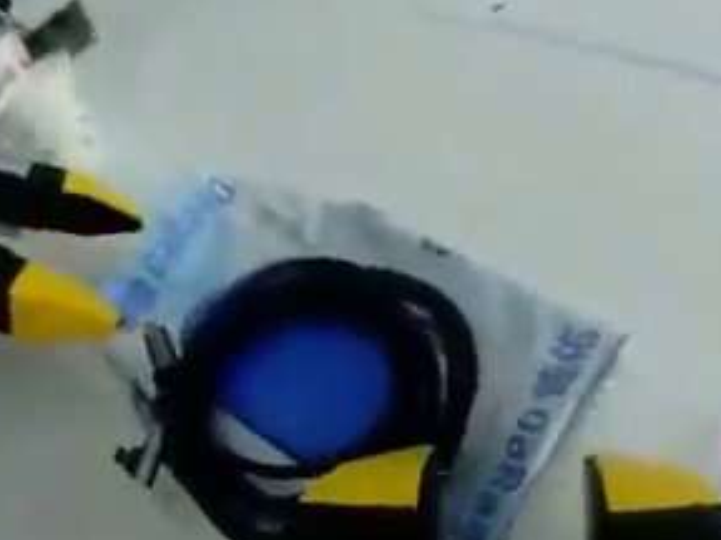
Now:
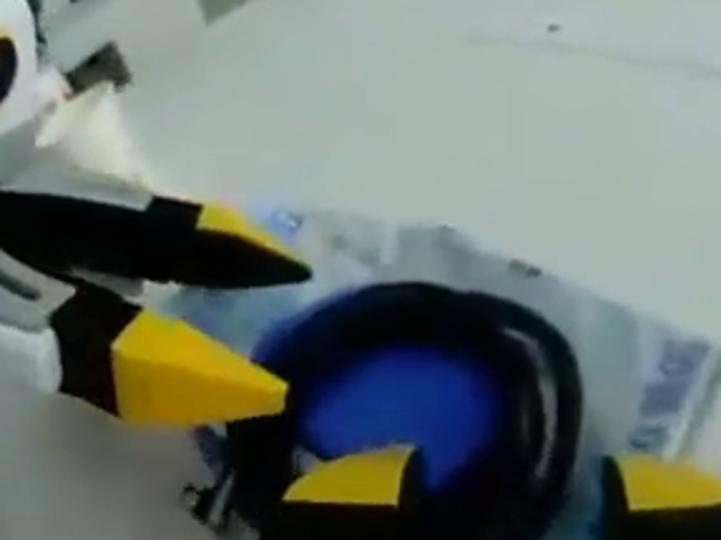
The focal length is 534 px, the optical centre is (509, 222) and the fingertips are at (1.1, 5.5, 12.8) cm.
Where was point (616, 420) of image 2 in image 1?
[508, 401]
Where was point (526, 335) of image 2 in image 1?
[426, 313]
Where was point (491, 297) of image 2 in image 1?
[399, 275]
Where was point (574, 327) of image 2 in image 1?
[475, 308]
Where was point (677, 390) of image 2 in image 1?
[568, 375]
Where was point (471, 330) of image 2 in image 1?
[373, 306]
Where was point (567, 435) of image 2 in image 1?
[459, 414]
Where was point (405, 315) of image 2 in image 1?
[318, 288]
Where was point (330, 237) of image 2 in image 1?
[259, 209]
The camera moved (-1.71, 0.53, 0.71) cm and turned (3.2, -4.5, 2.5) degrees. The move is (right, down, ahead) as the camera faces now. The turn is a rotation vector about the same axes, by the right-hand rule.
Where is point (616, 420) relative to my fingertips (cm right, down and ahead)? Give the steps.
Match in image 1: (508, 401)
Lens distortion: too large to triangulate
Estimated depth ≈ 14.8 cm
Right of the camera ≈ 3.2 cm
Down from the camera ≈ 5.9 cm
From the fingertips = (right, down, depth) - fingertips = (3.2, 5.9, 14.8) - (1.1, 5.5, 12.8) = (2.1, 0.4, 2.0) cm
Between the fingers? no
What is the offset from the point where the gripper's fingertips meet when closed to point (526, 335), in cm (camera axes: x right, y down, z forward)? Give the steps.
Match in image 1: (426, 313)
Lens distortion: small
Without the rotation = (426, 313) rotated by (-3.2, 4.5, -2.5) degrees = (473, 346)
Shift in x = 473 - 526 = -53 px
Pixels from centre = 473 - 509 = -36 px
Depth = (focal length * move right - pixels from centre * move ahead) / shift = (534 * (-1.71) - (-36) * 0.71) / (-53) = (-913.14 - (-25.56)) / (-53) = -887.58 / (-53) = 16.7 cm
Right of the camera = (x - centre x) * depth / focal length = (526 - 509) * 16.7 / 534 = 0.5 cm
Down from the camera = (y - centre y) * depth / focal length = (335 - 222) * 16.7 / 534 = 3.5 cm
From the fingertips = (right, down, depth) - fingertips = (0.5, 3.5, 16.7) - (1.1, 5.5, 12.8) = (-0.6, -2.0, 3.9) cm
Between the fingers? no
